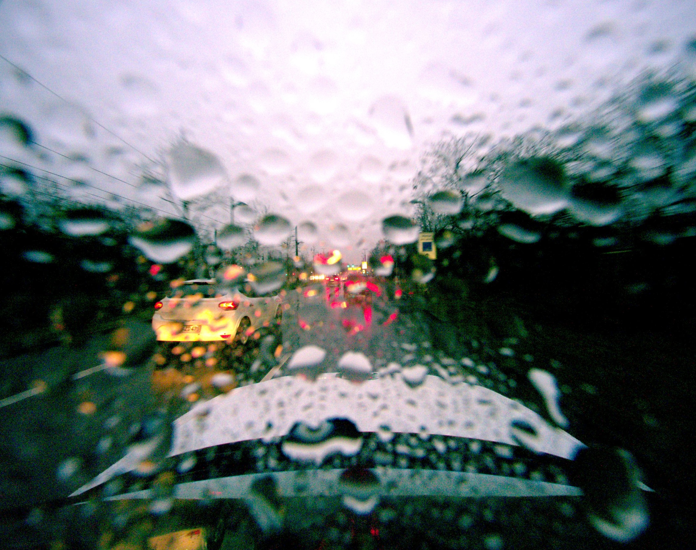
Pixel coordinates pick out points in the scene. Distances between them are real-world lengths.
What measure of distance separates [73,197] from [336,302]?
1175cm

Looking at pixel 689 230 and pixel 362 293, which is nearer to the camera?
pixel 689 230

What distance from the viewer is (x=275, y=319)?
25.1 feet

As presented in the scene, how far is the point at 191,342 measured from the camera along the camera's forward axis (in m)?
4.41

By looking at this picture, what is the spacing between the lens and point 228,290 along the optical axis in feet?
16.4

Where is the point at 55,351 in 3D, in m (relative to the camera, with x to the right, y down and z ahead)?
(-6.31, 1.64, 5.53)

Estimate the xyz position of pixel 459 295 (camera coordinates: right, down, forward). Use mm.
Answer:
(5695, 1148, 13977)

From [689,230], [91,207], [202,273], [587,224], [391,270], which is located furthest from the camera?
[391,270]

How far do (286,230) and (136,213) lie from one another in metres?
13.8

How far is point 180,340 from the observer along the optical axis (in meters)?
4.34

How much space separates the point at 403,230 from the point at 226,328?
45.4 feet

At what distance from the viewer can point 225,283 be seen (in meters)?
5.16

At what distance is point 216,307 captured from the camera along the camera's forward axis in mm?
4688

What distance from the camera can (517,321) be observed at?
6773 mm

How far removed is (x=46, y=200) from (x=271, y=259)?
181ft

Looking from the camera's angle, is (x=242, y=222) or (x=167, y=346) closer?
(x=167, y=346)

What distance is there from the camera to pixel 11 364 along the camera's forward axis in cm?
474

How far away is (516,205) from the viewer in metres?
17.3

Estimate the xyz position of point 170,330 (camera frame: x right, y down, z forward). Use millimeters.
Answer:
(-3068, 955, 4392)

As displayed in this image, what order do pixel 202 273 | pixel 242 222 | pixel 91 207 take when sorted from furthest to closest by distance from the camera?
1. pixel 242 222
2. pixel 91 207
3. pixel 202 273

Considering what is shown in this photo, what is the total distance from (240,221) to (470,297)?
17258mm

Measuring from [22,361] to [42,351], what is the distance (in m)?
0.52

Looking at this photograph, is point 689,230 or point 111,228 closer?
point 689,230
